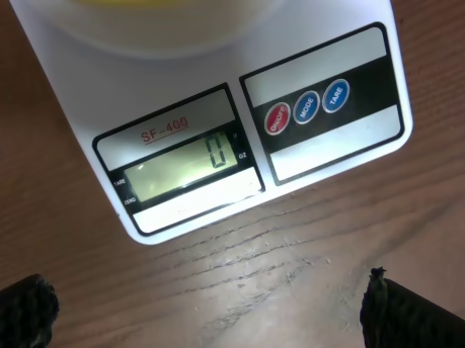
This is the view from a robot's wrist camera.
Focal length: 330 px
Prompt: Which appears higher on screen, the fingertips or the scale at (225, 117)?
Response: The scale at (225, 117)

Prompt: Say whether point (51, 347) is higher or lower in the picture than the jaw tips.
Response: Lower

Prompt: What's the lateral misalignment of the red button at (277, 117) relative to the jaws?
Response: Right 3.1 centimeters

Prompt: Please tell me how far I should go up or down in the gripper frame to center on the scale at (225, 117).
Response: Up 3.2 centimeters

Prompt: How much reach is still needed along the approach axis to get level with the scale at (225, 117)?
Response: Approximately 7.9 centimeters

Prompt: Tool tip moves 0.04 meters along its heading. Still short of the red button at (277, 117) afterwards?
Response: Yes

